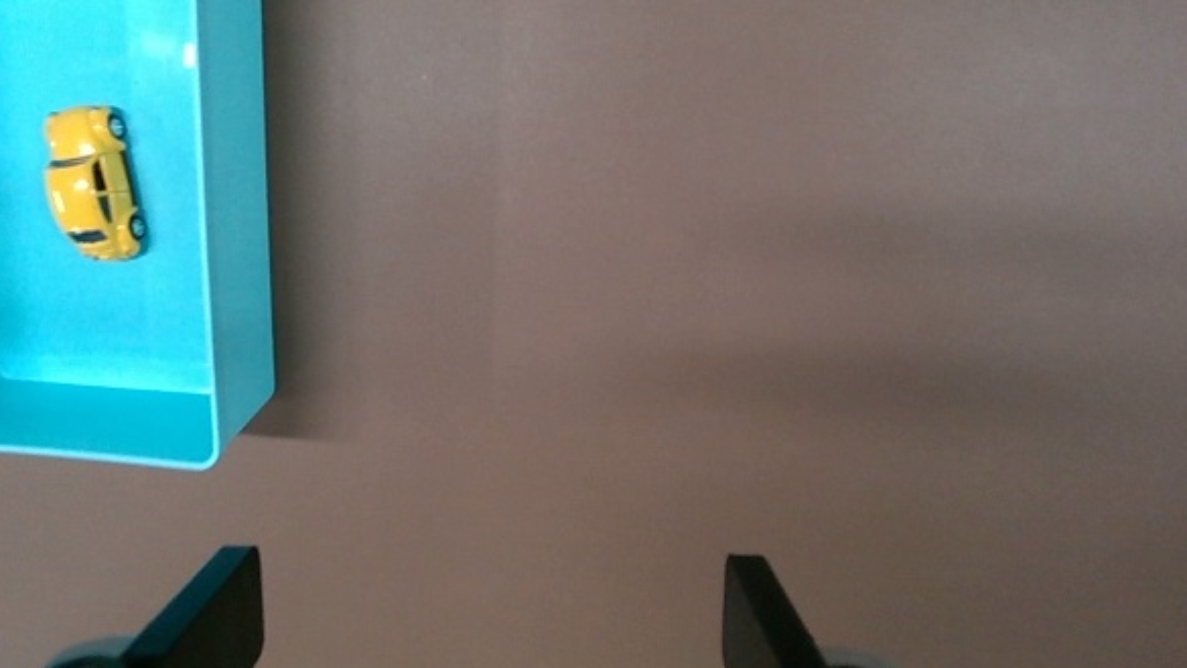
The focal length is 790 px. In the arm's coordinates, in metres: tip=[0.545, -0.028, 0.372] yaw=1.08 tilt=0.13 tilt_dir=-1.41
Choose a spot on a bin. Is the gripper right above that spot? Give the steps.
Bin: at (236, 212)
Spot straight below the gripper: (588, 298)
Offset right in the image ~ -0.217 m
Offset up in the image ~ 0.065 m
Image right, in the arm's axes = (cos(yaw), sin(yaw)) = (cos(1.08), sin(1.08)) = (0.471, 0.882)
Image up, in the arm's axes = (-sin(yaw), cos(yaw)) = (-0.882, 0.471)
Move = offset right * image right + offset up * image up = -0.217 * (0.471, 0.882) + 0.065 * (-0.882, 0.471) = (-0.160, -0.161) m
Target = tip + move = (0.545, -0.028) + (-0.160, -0.161) = (0.385, -0.189) m
Distance to move = sqrt((-0.160)**2 + (-0.161)**2) = 0.227 m
Lined up (within 0.02 m)? 0.227 >= 0.02, so no
